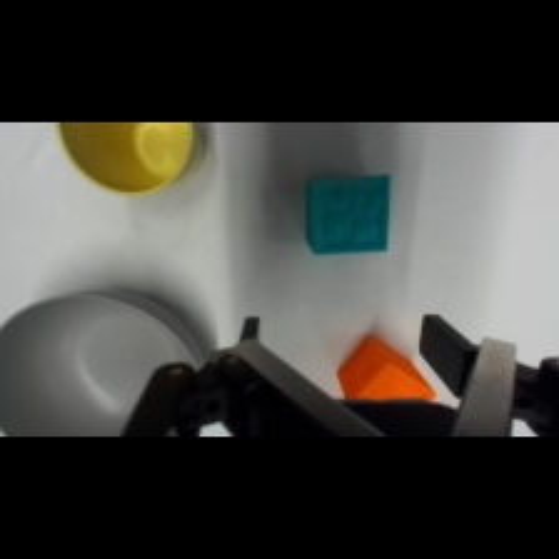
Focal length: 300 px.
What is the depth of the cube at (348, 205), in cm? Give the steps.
Physical span ≈ 5.3 cm
Endpoints: (348, 178), (348, 253)
Span in the image = 253 − 178 = 75 px
Depth = focal length × physical span ÷ span in the image = 300 × 5.3 ÷ 75 = 21.2 cm
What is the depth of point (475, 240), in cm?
27.6
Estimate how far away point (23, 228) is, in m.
0.27
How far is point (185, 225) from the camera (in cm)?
26.7
